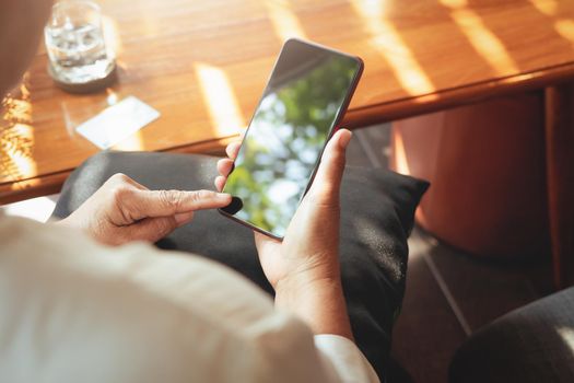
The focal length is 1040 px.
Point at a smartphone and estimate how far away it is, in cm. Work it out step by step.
Pixel: (290, 135)
Edges: (248, 224), (327, 49)
Size in pixels = sqrt((327 - 248)^2 + (224 - 49)^2) = 192 px
Actual size: about 17.7 cm
Distance from the camera = focal length * actual size / size in pixels = 1040 * 17.7 / 192 = 95.9 cm
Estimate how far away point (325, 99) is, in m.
0.956
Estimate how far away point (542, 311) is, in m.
0.970
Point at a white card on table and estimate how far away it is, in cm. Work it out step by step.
Pixel: (117, 122)
Edges: (83, 136), (152, 107)
Size in pixels = sqrt((152 - 83)^2 + (136 - 107)^2) = 75 px
Actual size: about 7.6 cm
Distance from the camera = focal length * actual size / size in pixels = 1040 * 7.6 / 75 = 105.4 cm
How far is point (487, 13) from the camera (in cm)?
117.1
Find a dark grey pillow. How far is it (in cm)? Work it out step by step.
Pixel: (234, 243)
Edges: (77, 171), (405, 266)
Size in pixels = sqrt((405 - 77)^2 + (266 - 171)^2) = 341 px
Actual size: about 31.2 cm
Distance from the camera = focal length * actual size / size in pixels = 1040 * 31.2 / 341 = 95.2 cm
